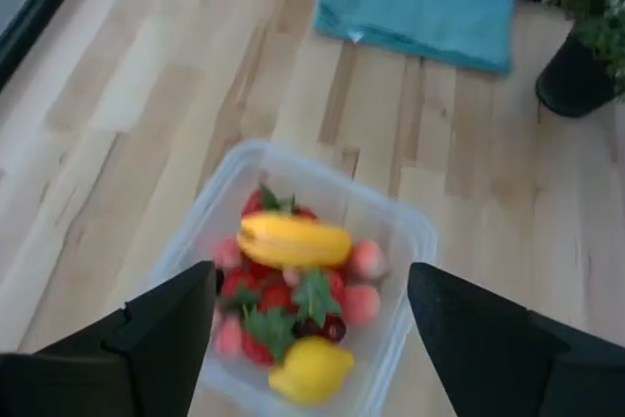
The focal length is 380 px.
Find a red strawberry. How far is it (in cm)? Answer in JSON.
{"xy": [257, 353], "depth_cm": 27.3}
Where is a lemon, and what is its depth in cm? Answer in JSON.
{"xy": [308, 378], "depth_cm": 25.9}
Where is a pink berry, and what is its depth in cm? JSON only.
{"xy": [360, 306], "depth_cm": 28.8}
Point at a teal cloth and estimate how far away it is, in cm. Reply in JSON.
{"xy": [450, 30], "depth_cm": 44.2}
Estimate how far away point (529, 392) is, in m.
0.06
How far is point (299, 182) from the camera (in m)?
0.37
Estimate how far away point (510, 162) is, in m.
0.39
